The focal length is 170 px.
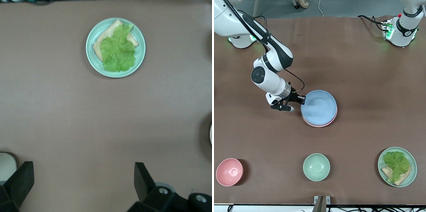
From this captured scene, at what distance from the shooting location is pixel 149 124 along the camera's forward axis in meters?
0.599

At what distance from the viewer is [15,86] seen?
0.569 metres

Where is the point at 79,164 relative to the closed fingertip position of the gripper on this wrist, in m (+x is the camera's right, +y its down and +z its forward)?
(-0.070, 0.137, 0.413)

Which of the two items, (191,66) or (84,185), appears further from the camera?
(191,66)

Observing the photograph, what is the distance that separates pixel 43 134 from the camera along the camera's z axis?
570mm

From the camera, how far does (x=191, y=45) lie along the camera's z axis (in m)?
0.619

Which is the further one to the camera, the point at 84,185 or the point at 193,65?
the point at 193,65

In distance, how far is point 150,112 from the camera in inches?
23.64

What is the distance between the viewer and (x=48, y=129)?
57.2 cm

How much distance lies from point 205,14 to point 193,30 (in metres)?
0.068

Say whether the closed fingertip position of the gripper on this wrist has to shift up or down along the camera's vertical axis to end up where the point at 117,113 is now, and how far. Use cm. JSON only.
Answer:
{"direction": "up", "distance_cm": 3.9}

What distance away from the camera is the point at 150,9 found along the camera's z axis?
0.613 metres

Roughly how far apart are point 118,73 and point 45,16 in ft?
1.067

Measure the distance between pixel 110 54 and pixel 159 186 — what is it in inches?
19.80

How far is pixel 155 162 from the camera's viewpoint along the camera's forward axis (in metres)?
0.595

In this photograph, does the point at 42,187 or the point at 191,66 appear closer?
the point at 42,187

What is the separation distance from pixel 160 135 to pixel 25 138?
46.2 cm

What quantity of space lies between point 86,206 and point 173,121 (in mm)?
417

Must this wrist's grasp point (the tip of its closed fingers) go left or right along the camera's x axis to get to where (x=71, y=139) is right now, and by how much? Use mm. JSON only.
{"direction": "left", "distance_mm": 97}

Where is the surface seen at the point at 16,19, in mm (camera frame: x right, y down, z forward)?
(-311, -302, 577)

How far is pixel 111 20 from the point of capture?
0.582 metres

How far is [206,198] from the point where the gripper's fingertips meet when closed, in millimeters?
102

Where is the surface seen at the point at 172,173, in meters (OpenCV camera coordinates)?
(0.228, 0.233, 0.599)

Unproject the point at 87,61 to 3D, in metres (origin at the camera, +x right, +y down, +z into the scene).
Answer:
(-0.064, -0.152, 0.591)

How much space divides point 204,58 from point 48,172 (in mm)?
671
